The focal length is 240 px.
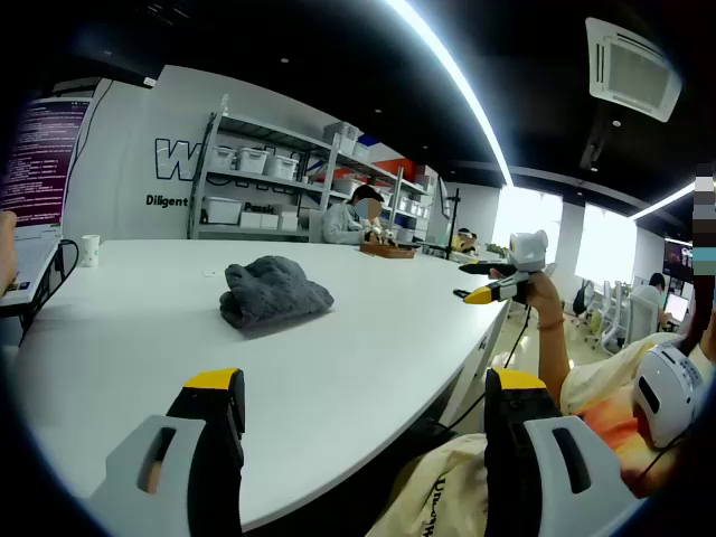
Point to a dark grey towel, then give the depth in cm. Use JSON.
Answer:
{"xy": [276, 293], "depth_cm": 38.2}

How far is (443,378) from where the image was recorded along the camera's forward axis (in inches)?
12.18

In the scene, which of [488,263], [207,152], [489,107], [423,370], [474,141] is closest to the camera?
[423,370]

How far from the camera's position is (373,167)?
347.4 centimetres

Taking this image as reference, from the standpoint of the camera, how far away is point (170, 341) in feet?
0.795

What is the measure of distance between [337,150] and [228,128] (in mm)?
1390

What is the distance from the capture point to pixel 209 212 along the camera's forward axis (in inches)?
79.04

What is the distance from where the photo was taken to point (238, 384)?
0.093 m

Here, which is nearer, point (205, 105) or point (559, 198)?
point (205, 105)

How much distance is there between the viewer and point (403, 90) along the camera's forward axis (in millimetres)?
2453

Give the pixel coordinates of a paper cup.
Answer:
[90, 248]

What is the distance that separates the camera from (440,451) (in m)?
0.246

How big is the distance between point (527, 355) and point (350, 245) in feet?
7.591

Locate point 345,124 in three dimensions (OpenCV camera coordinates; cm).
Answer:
(-23.3, -195.1, 280.5)

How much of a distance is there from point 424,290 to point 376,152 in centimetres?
419.5

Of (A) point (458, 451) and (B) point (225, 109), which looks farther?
(B) point (225, 109)

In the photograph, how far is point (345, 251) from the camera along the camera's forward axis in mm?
1472

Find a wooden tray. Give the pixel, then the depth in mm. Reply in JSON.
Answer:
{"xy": [387, 250], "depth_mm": 1487}

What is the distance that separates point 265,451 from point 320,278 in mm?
613

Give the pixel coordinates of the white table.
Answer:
(135, 336)

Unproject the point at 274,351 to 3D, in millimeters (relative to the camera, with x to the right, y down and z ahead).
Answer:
(-125, 120, 306)
